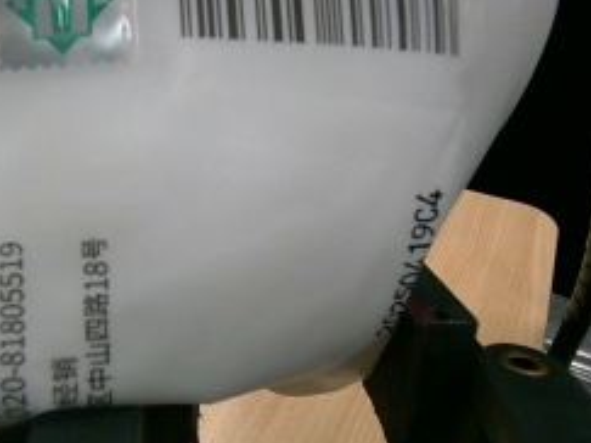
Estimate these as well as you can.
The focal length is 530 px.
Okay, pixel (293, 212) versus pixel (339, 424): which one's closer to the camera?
Pixel (293, 212)
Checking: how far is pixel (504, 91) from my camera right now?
70 millimeters
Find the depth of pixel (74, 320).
58 millimeters
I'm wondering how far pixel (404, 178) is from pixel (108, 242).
36 millimeters
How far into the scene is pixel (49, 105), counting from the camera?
56 millimeters
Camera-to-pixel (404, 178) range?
67 millimeters
